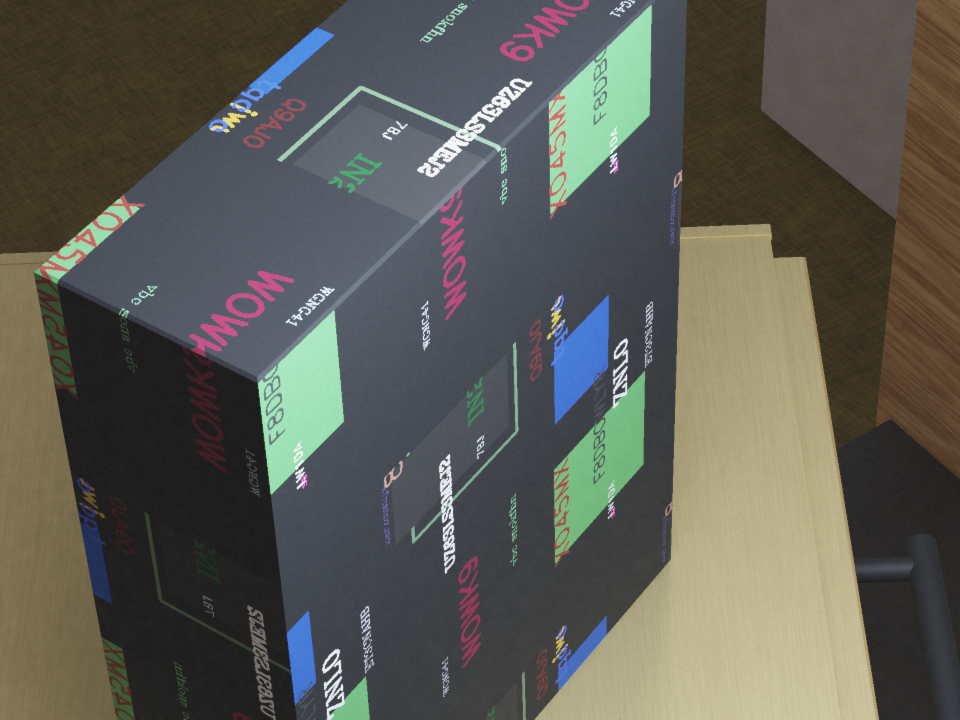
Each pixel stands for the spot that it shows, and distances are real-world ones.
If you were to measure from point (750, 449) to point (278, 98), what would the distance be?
0.269 m

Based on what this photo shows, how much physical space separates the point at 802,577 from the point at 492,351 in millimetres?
193

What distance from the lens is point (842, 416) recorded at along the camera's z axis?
2732 mm

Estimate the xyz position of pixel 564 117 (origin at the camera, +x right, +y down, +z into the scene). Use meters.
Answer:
(0.020, -0.057, 0.685)

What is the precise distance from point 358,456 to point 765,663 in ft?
0.700

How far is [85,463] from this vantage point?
678 millimetres

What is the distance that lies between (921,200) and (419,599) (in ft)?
2.770

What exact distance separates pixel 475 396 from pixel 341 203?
0.076m

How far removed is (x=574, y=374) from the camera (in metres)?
0.750

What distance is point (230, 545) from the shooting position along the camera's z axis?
26.02 inches

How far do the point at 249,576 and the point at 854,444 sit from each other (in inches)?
39.34

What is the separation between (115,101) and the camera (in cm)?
309.2

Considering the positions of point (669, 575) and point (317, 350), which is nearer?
point (317, 350)

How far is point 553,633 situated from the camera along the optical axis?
0.809m

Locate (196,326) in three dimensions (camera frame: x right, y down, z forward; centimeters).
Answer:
(-6.1, -0.7, 62.4)

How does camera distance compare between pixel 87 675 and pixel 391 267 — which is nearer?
pixel 391 267

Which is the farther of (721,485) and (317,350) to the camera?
(721,485)

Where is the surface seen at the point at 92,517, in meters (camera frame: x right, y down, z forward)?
(-0.092, 0.038, 0.692)

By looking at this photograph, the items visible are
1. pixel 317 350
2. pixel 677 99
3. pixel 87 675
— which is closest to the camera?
pixel 317 350

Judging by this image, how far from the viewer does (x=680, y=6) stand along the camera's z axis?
2.345 feet

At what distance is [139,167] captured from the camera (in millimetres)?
3014

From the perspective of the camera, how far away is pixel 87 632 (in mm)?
851

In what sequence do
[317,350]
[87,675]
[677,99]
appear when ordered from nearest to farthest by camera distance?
[317,350], [677,99], [87,675]
